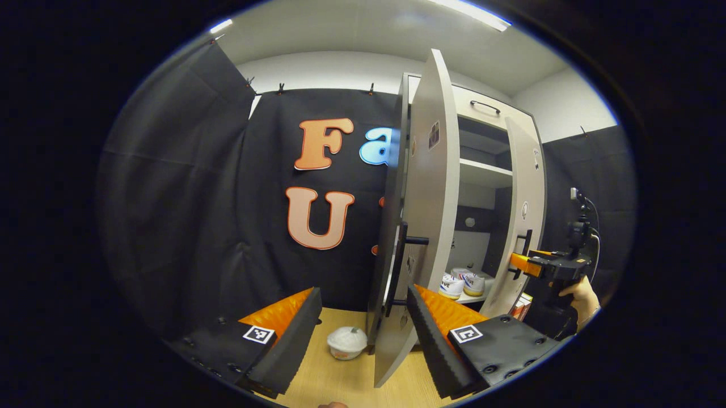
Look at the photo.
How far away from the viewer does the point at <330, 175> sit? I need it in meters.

Its depth is about 0.823 m.

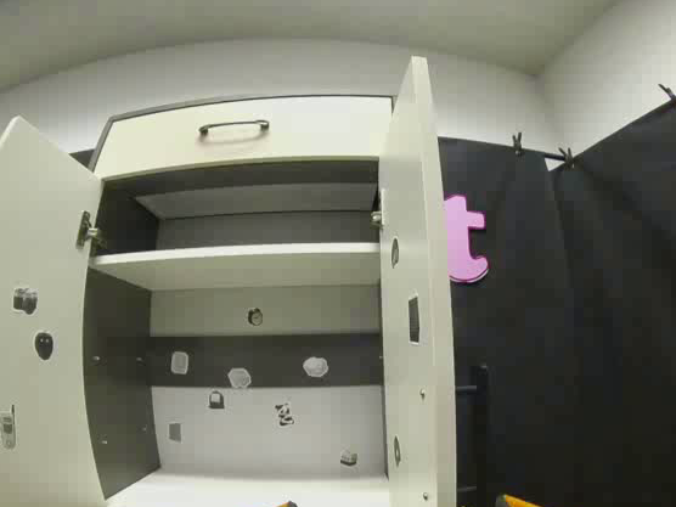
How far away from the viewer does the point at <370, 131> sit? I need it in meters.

Its depth is about 0.583 m.

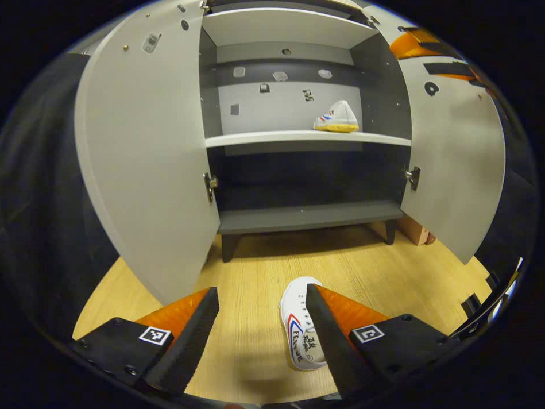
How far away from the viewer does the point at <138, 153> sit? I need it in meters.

Its depth is about 0.136 m.

